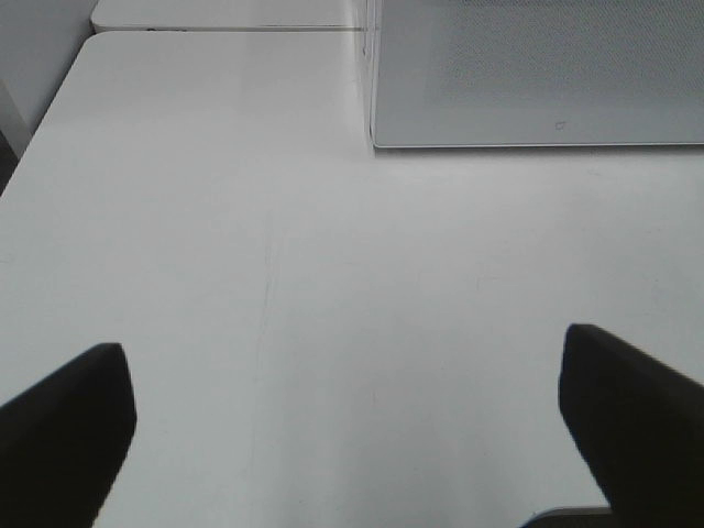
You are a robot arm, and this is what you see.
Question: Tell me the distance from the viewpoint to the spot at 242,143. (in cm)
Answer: ~55.0 cm

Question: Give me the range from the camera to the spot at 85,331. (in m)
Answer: ~0.404 m

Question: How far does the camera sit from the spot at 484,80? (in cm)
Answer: ~47.5 cm

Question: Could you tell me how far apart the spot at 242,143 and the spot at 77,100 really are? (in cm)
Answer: ~20.1 cm

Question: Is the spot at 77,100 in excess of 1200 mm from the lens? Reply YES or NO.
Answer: NO

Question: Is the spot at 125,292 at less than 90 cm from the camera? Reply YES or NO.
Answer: YES

